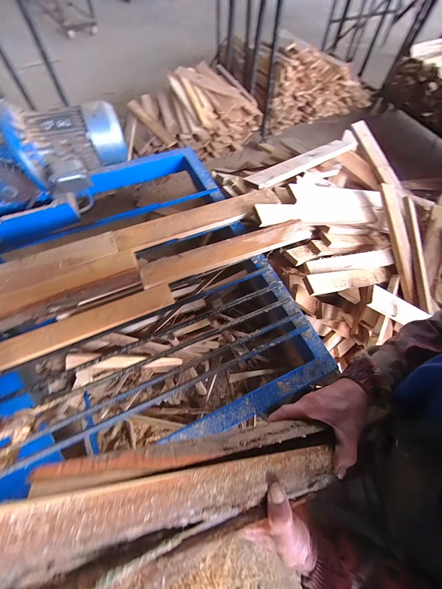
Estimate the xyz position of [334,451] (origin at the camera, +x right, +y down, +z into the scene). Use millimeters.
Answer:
(150, 207, 301)

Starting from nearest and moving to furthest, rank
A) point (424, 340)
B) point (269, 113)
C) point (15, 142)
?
point (424, 340), point (15, 142), point (269, 113)

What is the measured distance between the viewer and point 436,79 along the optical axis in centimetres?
140.5

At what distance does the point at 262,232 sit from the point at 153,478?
57.8 centimetres

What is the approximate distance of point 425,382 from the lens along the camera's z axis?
27.8 centimetres

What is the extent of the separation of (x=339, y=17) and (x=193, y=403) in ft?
9.745

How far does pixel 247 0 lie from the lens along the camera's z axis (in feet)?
5.453

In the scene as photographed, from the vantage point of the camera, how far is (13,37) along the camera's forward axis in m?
1.392

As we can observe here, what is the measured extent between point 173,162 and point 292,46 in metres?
1.168

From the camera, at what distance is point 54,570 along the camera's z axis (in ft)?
0.538

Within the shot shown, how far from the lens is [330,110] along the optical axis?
1763mm

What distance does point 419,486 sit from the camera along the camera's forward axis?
24.4 cm

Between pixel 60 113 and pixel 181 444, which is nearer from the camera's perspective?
pixel 181 444

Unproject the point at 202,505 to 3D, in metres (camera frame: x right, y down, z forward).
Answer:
(-0.017, 0.197, 0.213)

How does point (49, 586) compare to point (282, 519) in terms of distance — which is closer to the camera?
point (49, 586)

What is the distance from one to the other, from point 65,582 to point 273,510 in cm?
18.4

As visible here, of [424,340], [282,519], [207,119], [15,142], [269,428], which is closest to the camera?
[282,519]

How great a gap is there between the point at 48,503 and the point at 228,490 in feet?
0.503

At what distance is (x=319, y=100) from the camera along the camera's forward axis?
165.4cm

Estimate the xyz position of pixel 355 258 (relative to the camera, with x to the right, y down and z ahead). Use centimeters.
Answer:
(44.2, -11.8, 74.9)

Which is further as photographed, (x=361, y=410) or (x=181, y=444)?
(x=361, y=410)

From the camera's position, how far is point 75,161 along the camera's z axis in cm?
60.0

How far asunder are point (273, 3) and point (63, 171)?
6.341 feet
